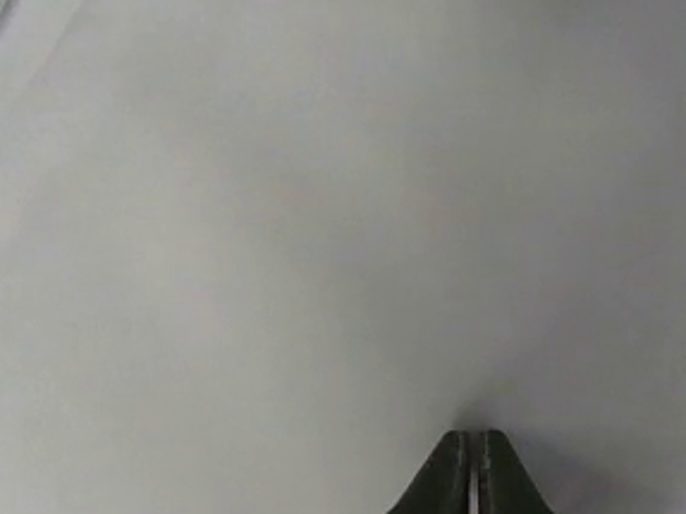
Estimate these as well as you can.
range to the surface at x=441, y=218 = 136mm
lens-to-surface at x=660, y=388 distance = 134mm
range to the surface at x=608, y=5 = 118mm
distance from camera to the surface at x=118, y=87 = 146mm
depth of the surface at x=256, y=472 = 164mm
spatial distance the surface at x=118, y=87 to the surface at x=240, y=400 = 53mm
